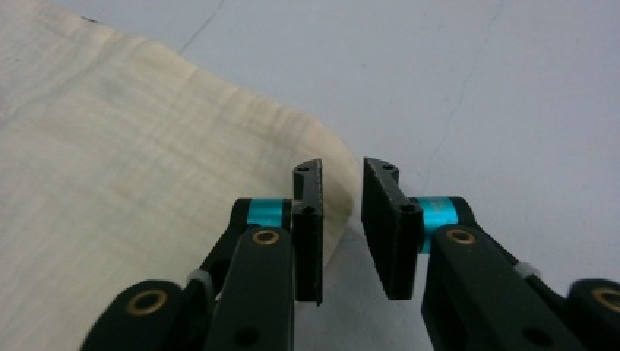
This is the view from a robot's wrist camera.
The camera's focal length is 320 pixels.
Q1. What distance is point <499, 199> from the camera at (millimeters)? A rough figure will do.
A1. 114 mm

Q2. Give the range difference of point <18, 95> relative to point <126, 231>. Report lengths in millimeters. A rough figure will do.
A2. 32 mm

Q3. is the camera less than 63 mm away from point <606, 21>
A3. no

